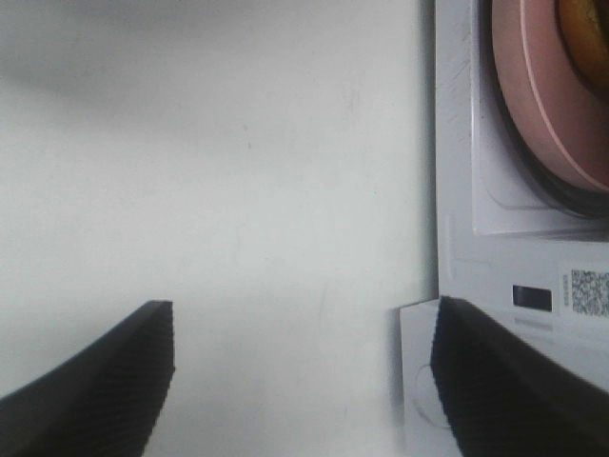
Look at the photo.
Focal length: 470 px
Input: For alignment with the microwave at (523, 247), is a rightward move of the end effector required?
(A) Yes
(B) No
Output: (A)
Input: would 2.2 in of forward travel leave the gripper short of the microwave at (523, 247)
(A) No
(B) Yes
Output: (B)
